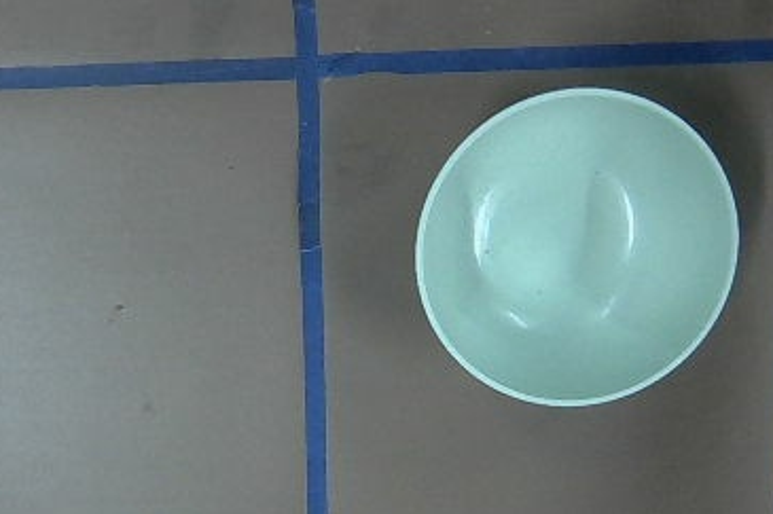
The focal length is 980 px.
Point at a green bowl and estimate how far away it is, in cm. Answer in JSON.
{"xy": [579, 221], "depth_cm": 45.9}
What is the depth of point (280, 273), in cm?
47.0
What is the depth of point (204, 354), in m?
0.48
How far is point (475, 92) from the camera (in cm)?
45.1
